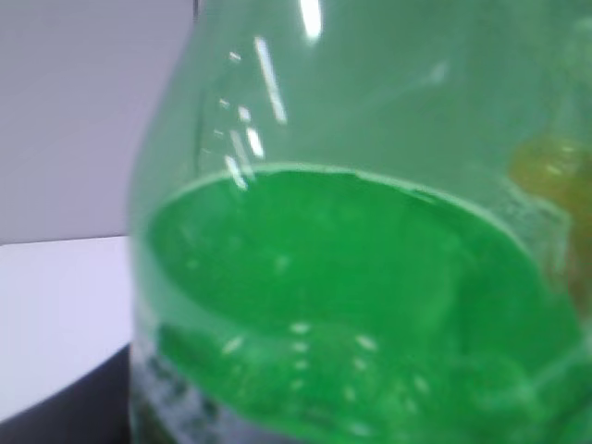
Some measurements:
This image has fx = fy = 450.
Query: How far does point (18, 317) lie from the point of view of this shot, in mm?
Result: 235 millimetres.
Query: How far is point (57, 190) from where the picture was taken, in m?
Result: It's about 0.326 metres away.
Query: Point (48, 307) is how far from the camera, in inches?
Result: The camera is 9.6 inches from point (48, 307).
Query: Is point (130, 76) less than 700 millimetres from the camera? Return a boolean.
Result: True
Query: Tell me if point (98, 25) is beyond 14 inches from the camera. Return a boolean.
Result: False
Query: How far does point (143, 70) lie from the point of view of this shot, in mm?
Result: It's about 298 millimetres away.
